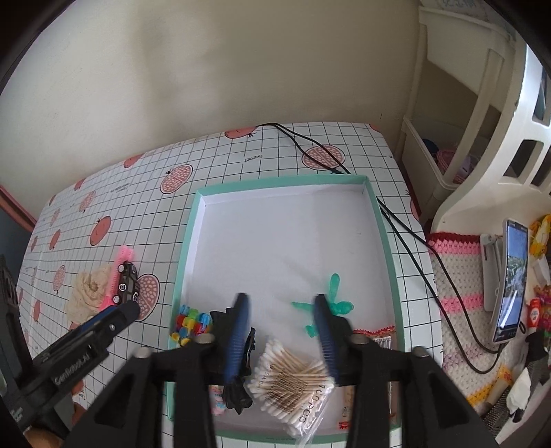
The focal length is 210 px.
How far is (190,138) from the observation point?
0.44 m

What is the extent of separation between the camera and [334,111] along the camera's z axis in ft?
1.26

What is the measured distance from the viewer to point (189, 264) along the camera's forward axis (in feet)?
0.79

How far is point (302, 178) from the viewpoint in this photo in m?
0.26

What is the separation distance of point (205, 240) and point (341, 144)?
0.884 feet

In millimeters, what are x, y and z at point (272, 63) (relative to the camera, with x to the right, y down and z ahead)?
(-15, -350, 296)

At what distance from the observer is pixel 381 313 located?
19.7 cm

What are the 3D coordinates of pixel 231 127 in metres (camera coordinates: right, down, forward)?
(-0.113, -0.272, 0.428)

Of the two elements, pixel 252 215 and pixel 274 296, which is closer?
pixel 274 296

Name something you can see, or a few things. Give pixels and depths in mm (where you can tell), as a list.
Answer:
- coloured bead toy (191, 324): 185 mm
- stand (489, 275)
- cotton swab bag (293, 372): 161 mm
- tray (282, 182): 267 mm
- black cable (401, 222)
- black hair clip (250, 341)

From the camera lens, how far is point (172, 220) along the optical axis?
0.29 metres

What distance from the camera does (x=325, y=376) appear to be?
15.9cm

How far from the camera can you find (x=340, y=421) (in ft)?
0.49

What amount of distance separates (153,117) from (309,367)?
58.0cm

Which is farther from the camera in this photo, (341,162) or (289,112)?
(289,112)

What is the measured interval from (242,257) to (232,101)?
13.86 inches

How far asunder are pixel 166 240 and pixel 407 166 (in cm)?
50.6

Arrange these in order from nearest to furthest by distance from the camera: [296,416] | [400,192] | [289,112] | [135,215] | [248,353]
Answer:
1. [296,416]
2. [248,353]
3. [400,192]
4. [135,215]
5. [289,112]
